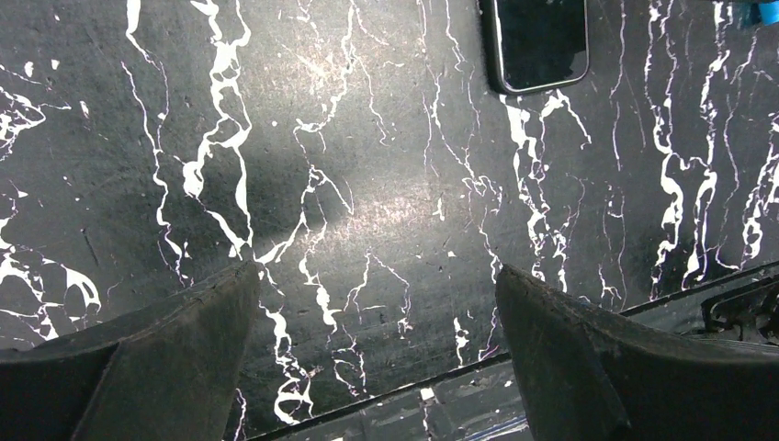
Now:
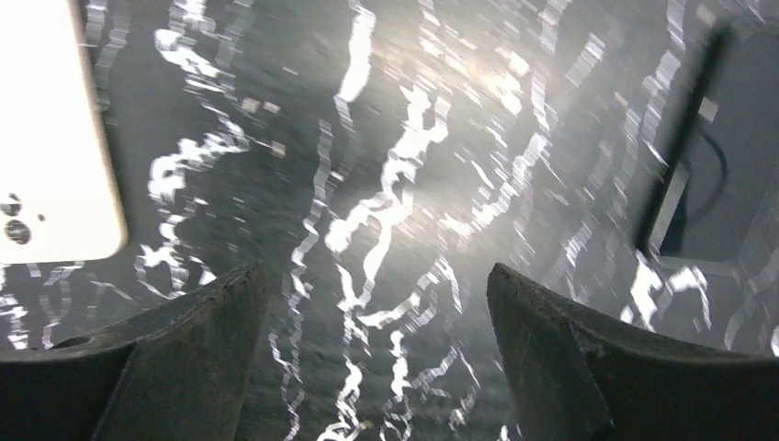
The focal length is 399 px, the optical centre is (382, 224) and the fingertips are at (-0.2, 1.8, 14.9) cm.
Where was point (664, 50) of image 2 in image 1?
out of view
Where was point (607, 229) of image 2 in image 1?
[457, 79]
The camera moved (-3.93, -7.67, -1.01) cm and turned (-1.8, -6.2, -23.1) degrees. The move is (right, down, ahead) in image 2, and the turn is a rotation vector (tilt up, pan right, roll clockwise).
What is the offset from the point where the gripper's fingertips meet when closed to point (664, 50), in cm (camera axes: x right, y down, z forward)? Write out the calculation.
Match in image 1: out of view, so can't triangulate
Estimated depth ≈ 23.0 cm
Right of the camera ≈ 16.6 cm
Down from the camera ≈ -10.2 cm
Offset = (right, down, depth) - fingertips = (16.6, -10.2, 23.0) - (-0.2, 1.8, 14.9) = (16.8, -12.0, 8.1) cm
Between the fingers? no
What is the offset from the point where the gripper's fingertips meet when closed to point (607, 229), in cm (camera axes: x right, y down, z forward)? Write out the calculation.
Match in image 1: (457, 79)
Lens distortion: small
Without the rotation = (457, 79) rotated by (1.8, 6.2, 23.1) degrees = (559, 112)
Shift in y = 112 - 229 = -117 px
Pixels from centre = 112 - 224 = -112 px
Depth = (focal length × move down - pixels from centre × move ahead) / shift = (399 × (-7.67) - (-112) × (-1.01)) / (-117) = (-3060.33 - 113.12) / (-117) = -3173.45 / (-117) = 27.1 cm
Right of the camera ≈ 15.5 cm
Down from the camera ≈ 0.3 cm
Offset = (right, down, depth) - fingertips = (15.5, 0.3, 27.1) - (-0.2, 1.8, 14.9) = (15.7, -1.5, 12.2) cm
Between the fingers? no
